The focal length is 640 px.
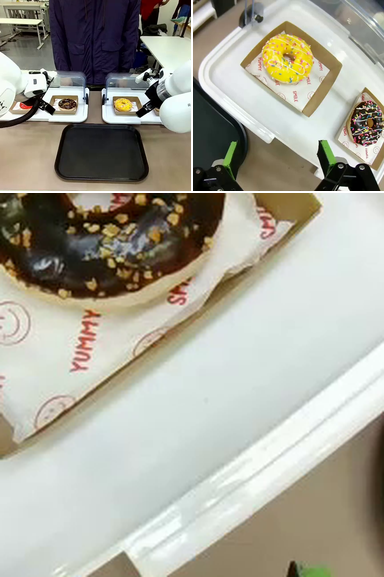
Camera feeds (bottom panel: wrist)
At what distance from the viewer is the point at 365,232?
247 millimetres

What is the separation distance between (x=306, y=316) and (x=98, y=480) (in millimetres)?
99

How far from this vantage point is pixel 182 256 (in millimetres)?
215

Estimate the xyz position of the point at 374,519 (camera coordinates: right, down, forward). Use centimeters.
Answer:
(7.1, 5.0, 23.6)

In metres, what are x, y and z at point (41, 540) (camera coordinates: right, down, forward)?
(-0.054, 0.057, 0.227)

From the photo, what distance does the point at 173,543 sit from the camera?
21.2 cm

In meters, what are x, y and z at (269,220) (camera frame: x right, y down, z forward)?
(0.031, -0.061, 0.238)

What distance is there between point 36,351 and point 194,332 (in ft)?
0.196

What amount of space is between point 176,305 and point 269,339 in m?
0.037

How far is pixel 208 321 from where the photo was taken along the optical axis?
9.52 inches

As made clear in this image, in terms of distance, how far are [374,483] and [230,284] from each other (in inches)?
3.61

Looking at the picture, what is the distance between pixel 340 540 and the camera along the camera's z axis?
0.235 metres

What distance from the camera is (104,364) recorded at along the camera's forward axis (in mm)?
235

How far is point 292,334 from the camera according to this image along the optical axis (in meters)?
0.241

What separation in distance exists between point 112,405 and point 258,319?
6.3 centimetres

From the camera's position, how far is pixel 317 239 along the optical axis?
0.811 feet

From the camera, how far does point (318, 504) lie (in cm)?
23.7

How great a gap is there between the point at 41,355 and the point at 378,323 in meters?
0.128
